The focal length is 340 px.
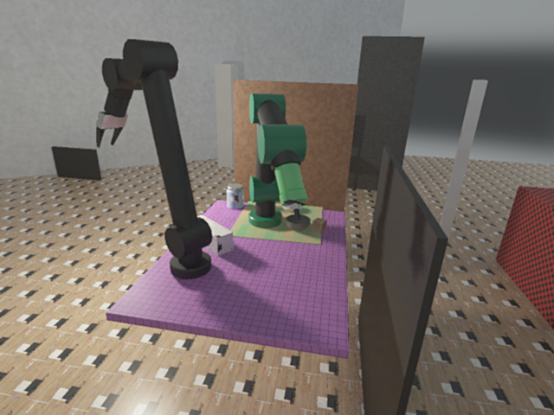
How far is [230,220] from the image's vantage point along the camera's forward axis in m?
1.436

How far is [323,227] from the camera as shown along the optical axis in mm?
1343

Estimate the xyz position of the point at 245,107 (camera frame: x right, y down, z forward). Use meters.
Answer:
(-0.170, -0.537, 1.802)

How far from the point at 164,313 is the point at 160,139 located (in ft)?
1.544

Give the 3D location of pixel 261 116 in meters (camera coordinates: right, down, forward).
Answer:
(-0.050, -0.303, 1.114)

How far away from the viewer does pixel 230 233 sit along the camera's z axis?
1.170 metres

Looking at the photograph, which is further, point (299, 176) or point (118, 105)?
point (118, 105)

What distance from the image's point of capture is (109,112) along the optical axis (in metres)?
1.138

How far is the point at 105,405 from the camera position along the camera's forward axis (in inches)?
50.86

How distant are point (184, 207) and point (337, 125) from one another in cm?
105.8

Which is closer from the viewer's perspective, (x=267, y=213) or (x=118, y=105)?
(x=118, y=105)

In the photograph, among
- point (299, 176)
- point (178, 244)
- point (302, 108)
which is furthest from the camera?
point (302, 108)

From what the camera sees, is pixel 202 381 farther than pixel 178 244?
Yes

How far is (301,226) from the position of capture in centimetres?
131.6

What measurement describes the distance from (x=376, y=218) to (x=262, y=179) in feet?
1.749

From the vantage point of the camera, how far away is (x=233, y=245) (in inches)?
47.03

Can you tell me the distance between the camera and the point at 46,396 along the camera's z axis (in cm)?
131.8

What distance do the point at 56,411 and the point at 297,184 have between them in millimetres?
1265

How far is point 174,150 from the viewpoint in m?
0.944

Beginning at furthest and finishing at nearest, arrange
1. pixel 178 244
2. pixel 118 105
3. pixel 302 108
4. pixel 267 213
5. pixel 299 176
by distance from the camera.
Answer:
1. pixel 302 108
2. pixel 267 213
3. pixel 118 105
4. pixel 178 244
5. pixel 299 176

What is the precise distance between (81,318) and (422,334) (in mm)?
1693

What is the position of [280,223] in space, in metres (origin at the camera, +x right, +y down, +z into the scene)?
(0.016, 0.067, 1.406)

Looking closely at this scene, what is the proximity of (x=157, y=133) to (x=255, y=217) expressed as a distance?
572 millimetres
